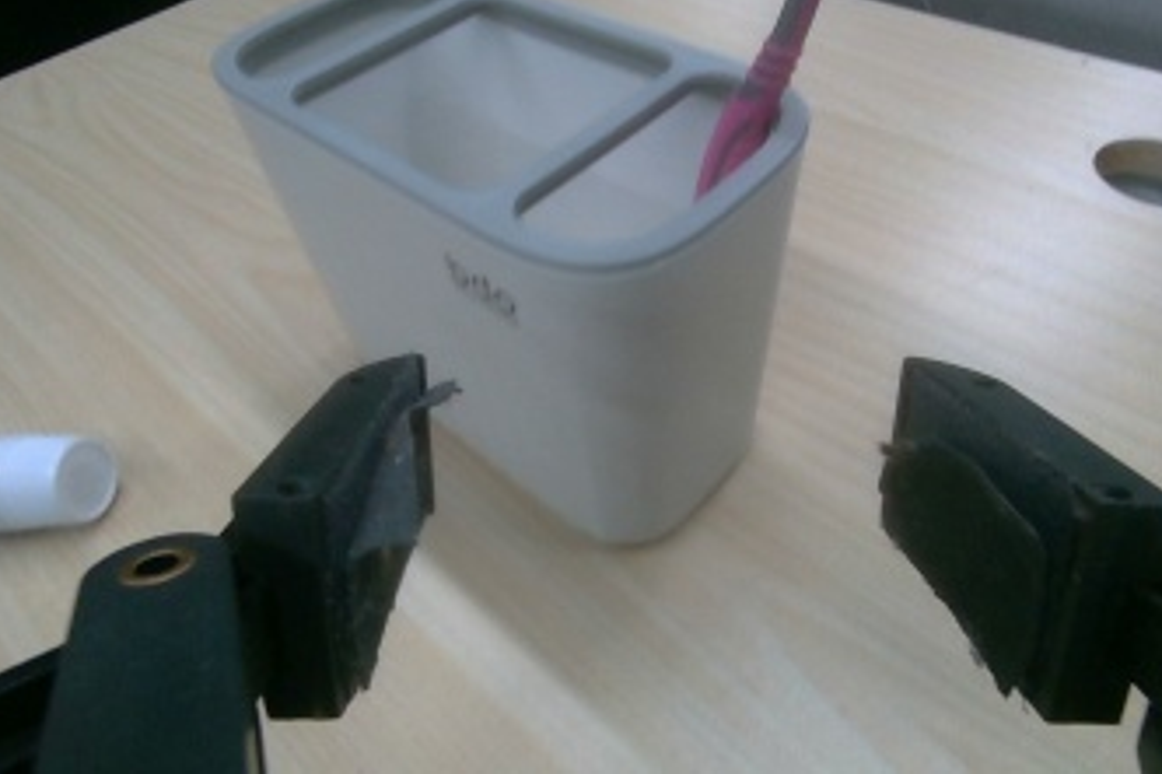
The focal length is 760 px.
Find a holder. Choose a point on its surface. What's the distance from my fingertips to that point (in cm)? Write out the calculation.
Where the fingertips would meet: at (650, 397), depth ≈ 11.2 cm
Holder: at (533, 316), depth ≈ 15.4 cm
Forward = object depth - fingertip depth = 15.4 - 11.2 = 4.2 cm
Right of the fingertips ≈ -2.0 cm
Down from the fingertips ≈ -1.4 cm
Straight-line distance = √(forward² + right² + down²) = √(4.2² + (-2.0)² + (-1.4)²) = 4.9 cm
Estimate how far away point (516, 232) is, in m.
0.143
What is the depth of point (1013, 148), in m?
0.336
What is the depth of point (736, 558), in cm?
21.6
